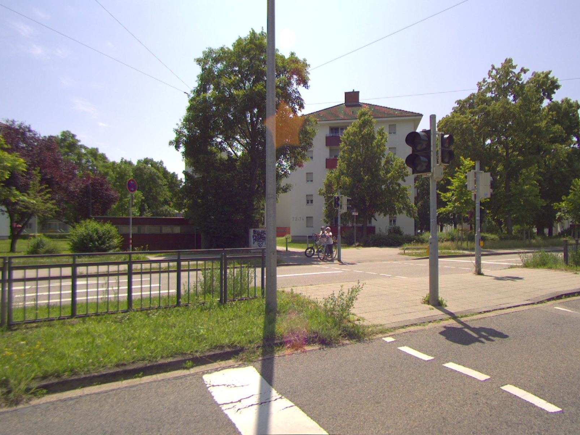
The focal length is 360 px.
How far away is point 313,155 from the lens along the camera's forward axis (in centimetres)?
4424

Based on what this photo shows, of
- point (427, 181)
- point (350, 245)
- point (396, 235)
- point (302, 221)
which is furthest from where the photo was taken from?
point (302, 221)

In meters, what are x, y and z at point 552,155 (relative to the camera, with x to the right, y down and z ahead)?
(25.89, -5.87, 34.18)

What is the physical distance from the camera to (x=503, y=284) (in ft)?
26.1

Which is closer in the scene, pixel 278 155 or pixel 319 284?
pixel 319 284

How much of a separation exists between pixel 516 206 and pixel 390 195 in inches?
401

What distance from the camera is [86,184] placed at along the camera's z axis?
29.7m

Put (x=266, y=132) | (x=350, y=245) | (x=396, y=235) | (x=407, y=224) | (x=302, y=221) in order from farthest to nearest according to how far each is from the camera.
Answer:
(x=302, y=221)
(x=407, y=224)
(x=396, y=235)
(x=350, y=245)
(x=266, y=132)

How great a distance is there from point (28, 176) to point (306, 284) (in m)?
28.0

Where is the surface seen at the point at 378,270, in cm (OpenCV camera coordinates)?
(290, 165, 1149)

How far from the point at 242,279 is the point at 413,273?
19.5 ft

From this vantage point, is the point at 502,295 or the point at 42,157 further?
the point at 42,157

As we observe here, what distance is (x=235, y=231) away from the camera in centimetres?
2242

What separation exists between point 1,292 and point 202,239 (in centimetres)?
1556

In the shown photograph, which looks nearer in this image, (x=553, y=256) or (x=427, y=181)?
(x=427, y=181)

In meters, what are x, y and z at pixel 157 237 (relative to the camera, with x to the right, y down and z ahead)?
(-8.74, 1.28, 24.01)

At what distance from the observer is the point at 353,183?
30.6 meters

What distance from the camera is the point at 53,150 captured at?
31115 millimetres

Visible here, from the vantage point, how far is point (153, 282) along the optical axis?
31.5 feet

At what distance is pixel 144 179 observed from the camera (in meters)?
66.5

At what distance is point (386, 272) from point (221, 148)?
1537 cm

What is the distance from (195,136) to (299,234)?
23.5 meters

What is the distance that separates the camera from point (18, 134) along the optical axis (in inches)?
1073
